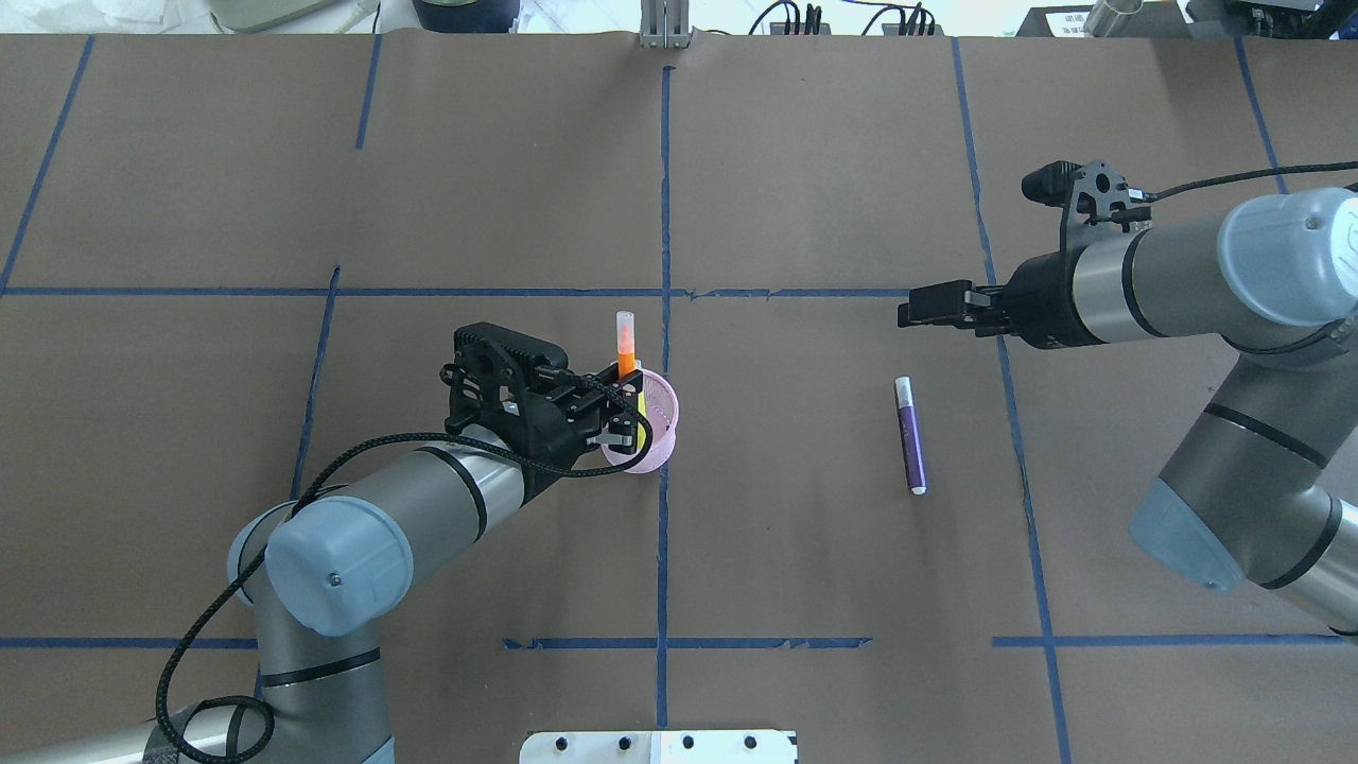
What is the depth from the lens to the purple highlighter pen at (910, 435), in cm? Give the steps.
Opposite edges: (900, 375), (921, 495)
True span: about 13.8 cm
Span in the image = sqrt((921 - 900)^2 + (495 - 375)^2) = 122 px
Focal length: about 740 px
Depth = focal length * true span / span in the image = 740 * 13.8 / 122 = 83.7 cm
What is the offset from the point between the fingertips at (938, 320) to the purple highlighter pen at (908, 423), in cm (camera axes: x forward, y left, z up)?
13.1, -1.2, -10.5
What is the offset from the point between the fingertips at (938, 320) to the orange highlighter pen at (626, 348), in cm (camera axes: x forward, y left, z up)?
-3.5, 29.3, -2.8
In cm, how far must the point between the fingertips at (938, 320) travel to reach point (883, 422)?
17.7
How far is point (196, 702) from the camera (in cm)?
73.3
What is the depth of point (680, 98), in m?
1.000
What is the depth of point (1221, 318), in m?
0.449
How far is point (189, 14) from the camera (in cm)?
118.6
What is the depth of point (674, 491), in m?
0.812
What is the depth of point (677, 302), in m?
0.895
